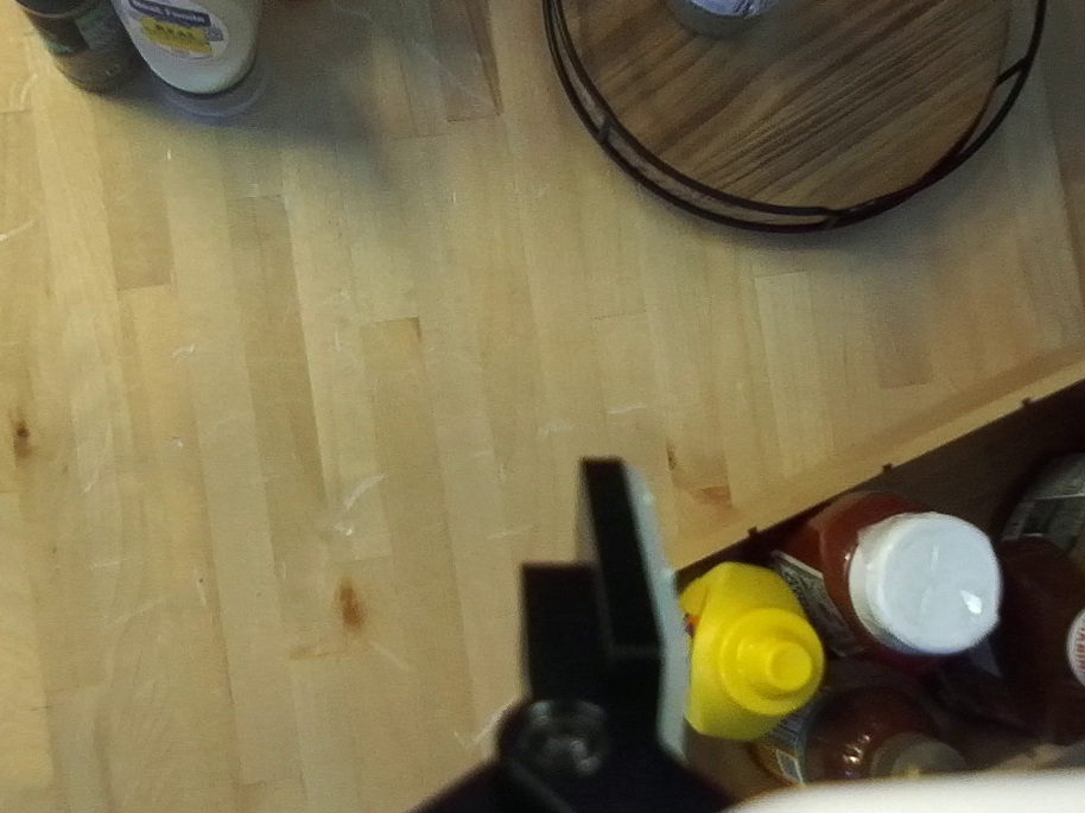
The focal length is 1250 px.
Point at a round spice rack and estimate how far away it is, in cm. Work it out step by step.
Location: (786, 127)
Opposite edges: (550, 49), (1036, 49)
Size in pixels = 1036 − 550 = 486 px
Physical size ≈ 24.5 cm
Depth = focal length × physical size ÷ size in pixels = 1250 × 24.5 ÷ 486 = 63.0 cm
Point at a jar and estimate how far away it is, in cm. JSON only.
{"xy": [888, 563], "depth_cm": 45.6}
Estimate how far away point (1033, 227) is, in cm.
63.6
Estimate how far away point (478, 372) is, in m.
0.607
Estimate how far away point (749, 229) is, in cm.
61.3
